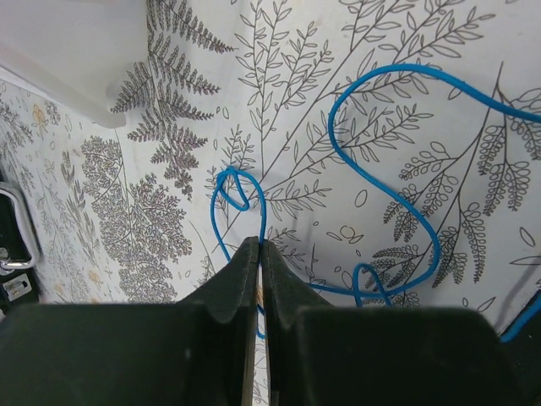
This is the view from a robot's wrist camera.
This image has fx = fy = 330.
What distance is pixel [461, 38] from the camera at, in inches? 3.6in.
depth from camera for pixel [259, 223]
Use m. 0.160m.
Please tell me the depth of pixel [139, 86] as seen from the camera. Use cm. 16.9cm.
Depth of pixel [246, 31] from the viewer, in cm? 12.5cm.
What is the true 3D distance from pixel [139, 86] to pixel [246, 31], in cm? 7.3cm.
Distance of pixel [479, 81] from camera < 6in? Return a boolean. True
